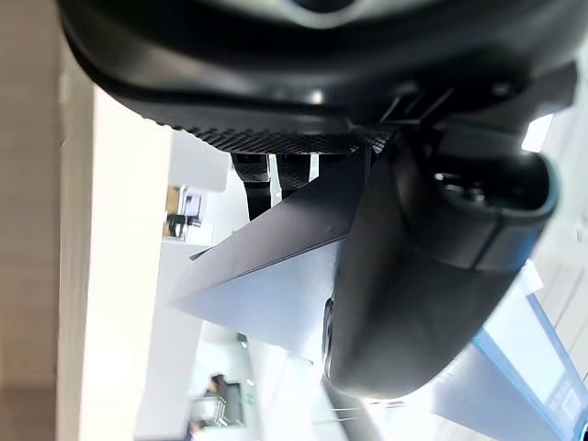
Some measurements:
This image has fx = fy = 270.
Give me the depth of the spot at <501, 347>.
14.7 centimetres
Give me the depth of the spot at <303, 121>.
5.4 centimetres
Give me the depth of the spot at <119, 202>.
15.6 centimetres
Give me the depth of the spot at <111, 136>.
14.4 centimetres
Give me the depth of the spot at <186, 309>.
16.5 centimetres
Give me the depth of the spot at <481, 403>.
19.2 centimetres
